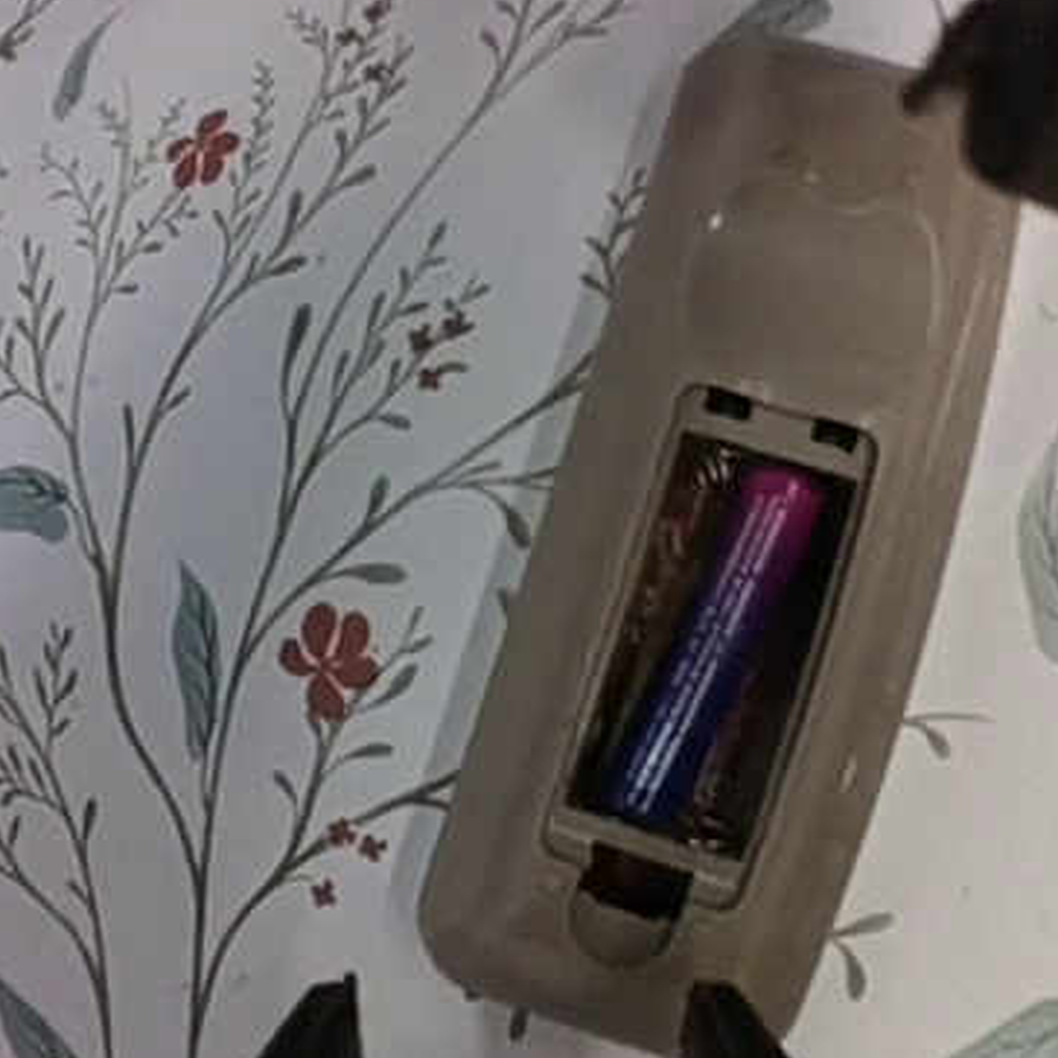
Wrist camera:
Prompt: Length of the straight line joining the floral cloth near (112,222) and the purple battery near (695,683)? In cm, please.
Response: I get 12.3 cm.

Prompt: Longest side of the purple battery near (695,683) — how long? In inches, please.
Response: close to 1.7 in

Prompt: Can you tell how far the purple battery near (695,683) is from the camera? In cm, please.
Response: 11.0 cm, roughly.

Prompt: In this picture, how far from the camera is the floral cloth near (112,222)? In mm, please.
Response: 156 mm.

